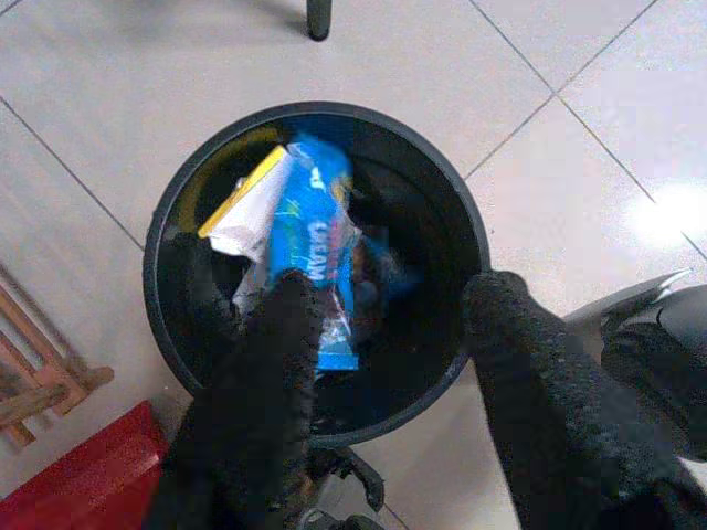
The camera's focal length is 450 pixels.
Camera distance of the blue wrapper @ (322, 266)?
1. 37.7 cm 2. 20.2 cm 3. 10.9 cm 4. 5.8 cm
1
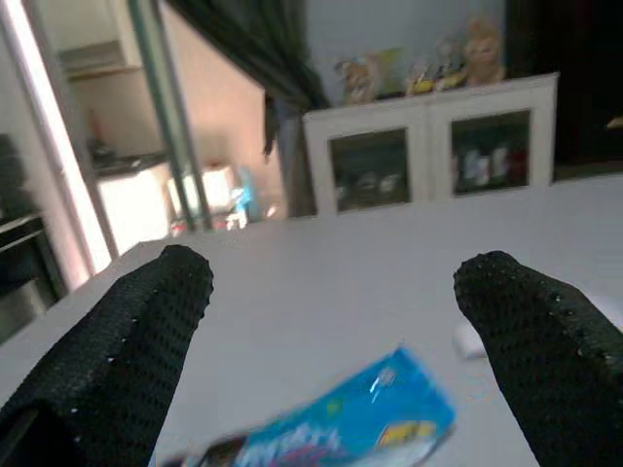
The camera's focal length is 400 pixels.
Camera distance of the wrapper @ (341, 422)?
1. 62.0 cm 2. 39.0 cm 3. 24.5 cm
3
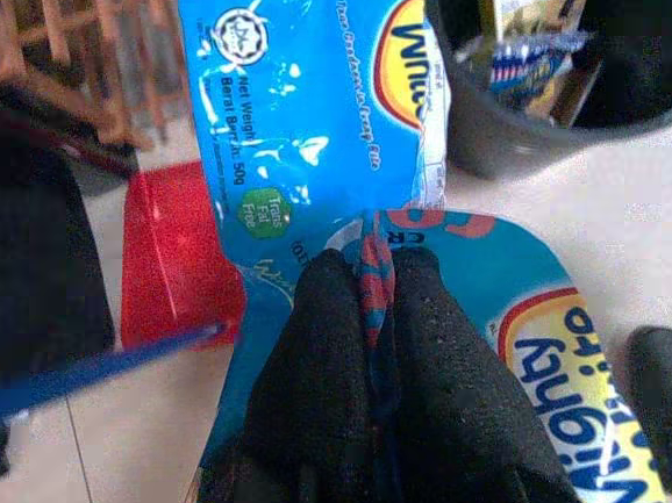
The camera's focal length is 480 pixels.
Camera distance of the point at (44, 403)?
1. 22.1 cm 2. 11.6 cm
1
